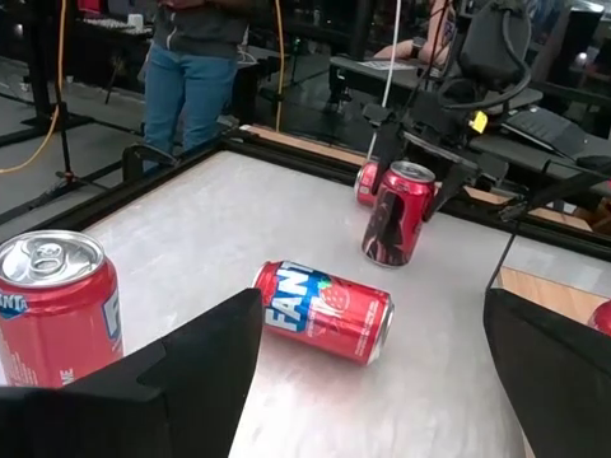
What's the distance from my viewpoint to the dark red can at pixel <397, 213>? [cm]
47.1 centimeters
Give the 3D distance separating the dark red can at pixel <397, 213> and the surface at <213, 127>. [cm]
147.7 centimeters
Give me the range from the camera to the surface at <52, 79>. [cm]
269.4 centimeters
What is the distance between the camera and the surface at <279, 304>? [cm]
35.2 centimeters
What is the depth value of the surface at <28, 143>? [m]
2.515 meters
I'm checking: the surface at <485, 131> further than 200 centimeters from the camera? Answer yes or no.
No
